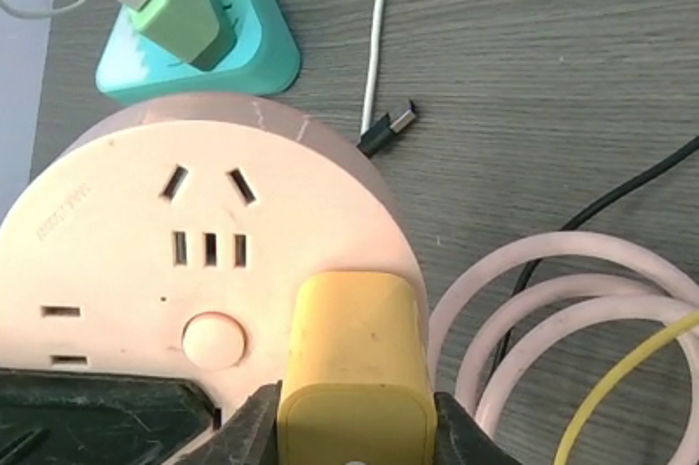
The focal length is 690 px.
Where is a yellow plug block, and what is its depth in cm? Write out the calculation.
Position in the image: (358, 397)
Edge pixels: (279, 414), (434, 414)
Size in pixels = 434 - 279 = 155 px
Physical size: about 2.7 cm
Depth = focal length * physical size / size in pixels = 690 * 2.7 / 155 = 12.0 cm
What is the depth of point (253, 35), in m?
0.34
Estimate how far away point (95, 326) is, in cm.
15.2
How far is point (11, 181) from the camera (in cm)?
65.3
